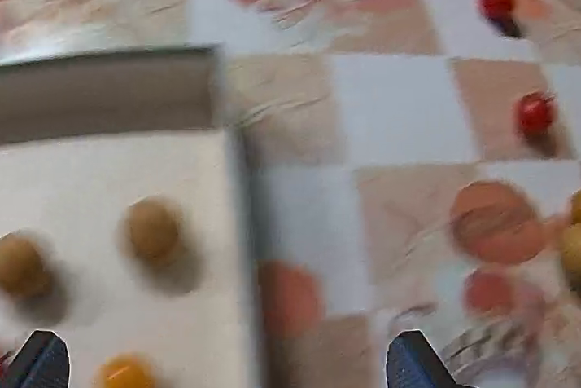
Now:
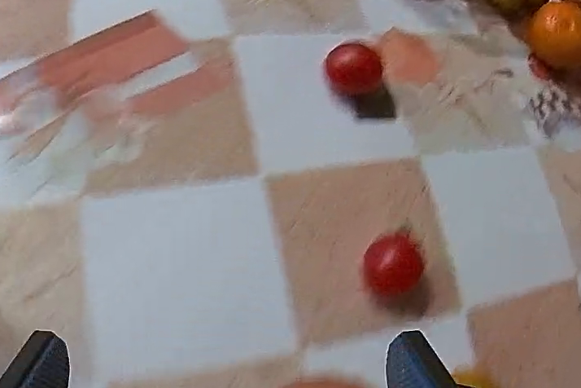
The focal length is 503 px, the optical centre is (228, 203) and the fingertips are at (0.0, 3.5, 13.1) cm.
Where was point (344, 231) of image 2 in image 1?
[499, 97]
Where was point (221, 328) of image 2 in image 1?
[429, 142]
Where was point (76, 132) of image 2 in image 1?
[319, 14]
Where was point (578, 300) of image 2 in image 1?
out of view
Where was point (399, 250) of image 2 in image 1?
[539, 103]
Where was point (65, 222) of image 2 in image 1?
[318, 66]
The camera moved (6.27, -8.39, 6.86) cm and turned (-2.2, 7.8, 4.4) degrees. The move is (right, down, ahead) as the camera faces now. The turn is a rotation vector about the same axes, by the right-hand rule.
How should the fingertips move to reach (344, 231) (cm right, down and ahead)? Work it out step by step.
Same point in image 1: (499, 97)
Lens distortion: too large to triangulate
Depth by eye ~ 17.7 cm
Right of the camera = (x - centre x) * depth / focal length = (344 - 228) * 17.7 / 503 = 4.1 cm
Down from the camera = (y - centre y) * depth / focal length = (231 - 203) * 17.7 / 503 = 1.0 cm
Offset = (right, down, depth) - fingertips = (4.1, 1.0, 17.7) - (0.0, 3.5, 13.1) = (4.1, -2.5, 4.6) cm
If I closed now, would that point be between the fingertips? no
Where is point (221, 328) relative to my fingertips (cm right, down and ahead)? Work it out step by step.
Same point in image 1: (429, 142)
Lens distortion: large, but it mostly cancels out here
Corrected for the turn = (429, 142) rotated by (2.2, -7.8, -4.4) degrees = (349, 113)
Parallax in y = 113 - 328 = -215 px
Pixels from centre = 113 - 203 = -90 px
Depth = (focal length * move down - pixels from centre * move ahead) / parallax = (503 * (-8.39) - (-90) * 6.86) / (-215) = (-4220.17 - (-617.4)) / (-215) = -3602.77 / (-215) = 16.8 cm
Right of the camera ~ -0.2 cm
Down from the camera ~ 4.3 cm
Offset = (right, down, depth) - fingertips = (-0.2, 4.3, 16.8) - (0.0, 3.5, 13.1) = (-0.2, 0.8, 3.7) cm
If I closed now, would that point be between the fingertips? no
